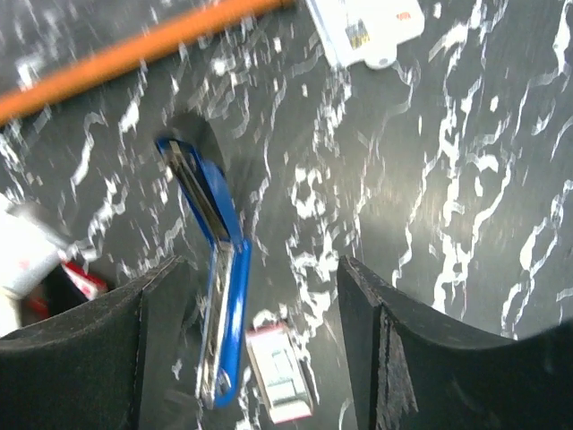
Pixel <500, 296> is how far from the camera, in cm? 31.5 centimetres
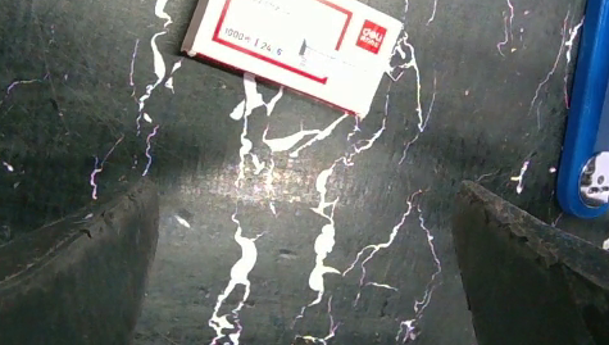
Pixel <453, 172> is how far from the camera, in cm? 24.4 centimetres
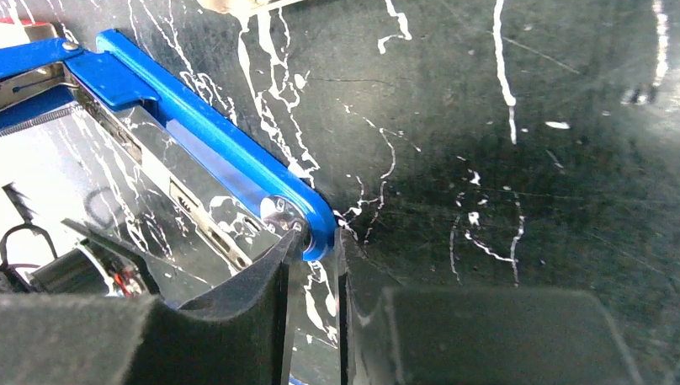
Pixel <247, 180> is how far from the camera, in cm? 15.3 centimetres
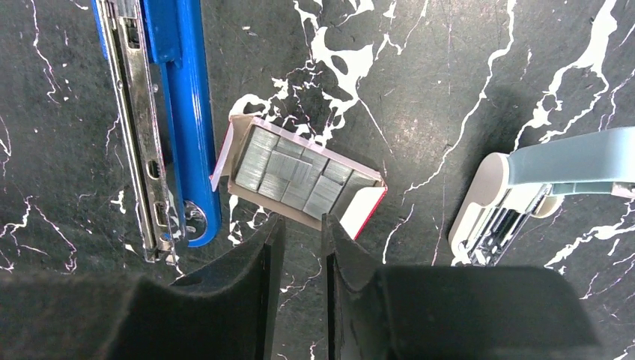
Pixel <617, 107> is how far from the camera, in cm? 14.1 centimetres
